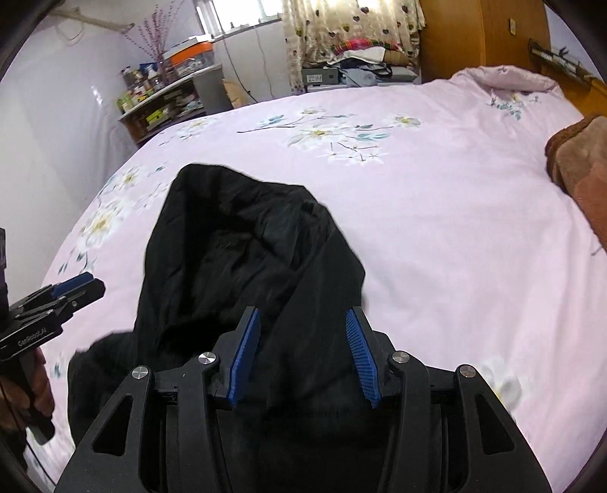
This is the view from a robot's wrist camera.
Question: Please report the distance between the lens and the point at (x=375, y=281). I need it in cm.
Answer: about 24.2 cm

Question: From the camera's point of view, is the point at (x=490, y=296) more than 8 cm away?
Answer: yes

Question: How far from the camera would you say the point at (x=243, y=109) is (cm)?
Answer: about 79.3 cm

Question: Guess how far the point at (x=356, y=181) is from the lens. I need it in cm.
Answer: about 34.8 cm

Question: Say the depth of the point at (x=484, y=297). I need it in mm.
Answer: about 195 mm

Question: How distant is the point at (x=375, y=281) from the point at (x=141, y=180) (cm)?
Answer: about 66.8 cm

